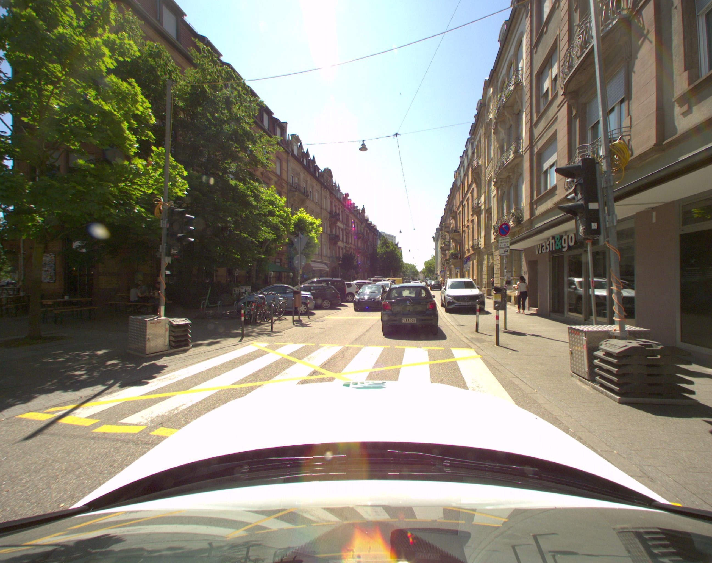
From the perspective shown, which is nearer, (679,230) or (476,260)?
(679,230)

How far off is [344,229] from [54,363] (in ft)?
154

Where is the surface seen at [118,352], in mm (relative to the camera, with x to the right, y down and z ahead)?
(-5258, 1561, 5782)

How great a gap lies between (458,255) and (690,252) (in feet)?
105

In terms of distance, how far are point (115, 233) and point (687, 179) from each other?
49.5ft

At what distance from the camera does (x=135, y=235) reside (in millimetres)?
11409

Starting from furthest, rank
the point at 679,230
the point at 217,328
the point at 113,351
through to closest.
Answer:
1. the point at 217,328
2. the point at 113,351
3. the point at 679,230

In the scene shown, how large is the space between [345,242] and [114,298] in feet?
131

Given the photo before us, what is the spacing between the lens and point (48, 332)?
7.72 m

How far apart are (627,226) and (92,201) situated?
1241 cm

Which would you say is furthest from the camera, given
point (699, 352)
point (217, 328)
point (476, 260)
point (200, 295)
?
point (476, 260)

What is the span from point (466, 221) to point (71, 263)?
3526 cm

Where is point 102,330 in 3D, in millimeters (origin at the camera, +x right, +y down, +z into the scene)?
(-7860, 1519, 8094)

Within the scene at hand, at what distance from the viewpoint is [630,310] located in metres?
6.46

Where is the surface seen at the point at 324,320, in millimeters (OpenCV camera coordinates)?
(-1536, 1699, 11176)

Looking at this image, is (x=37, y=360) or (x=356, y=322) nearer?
(x=37, y=360)

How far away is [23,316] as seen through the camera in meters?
11.3

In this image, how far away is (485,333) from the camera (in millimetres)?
7444

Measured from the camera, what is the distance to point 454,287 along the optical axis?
49.5 ft

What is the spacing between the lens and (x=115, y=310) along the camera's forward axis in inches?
511

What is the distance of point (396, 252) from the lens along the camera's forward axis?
7431 centimetres

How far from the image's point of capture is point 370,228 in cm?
7302

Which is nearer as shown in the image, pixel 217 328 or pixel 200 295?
pixel 217 328
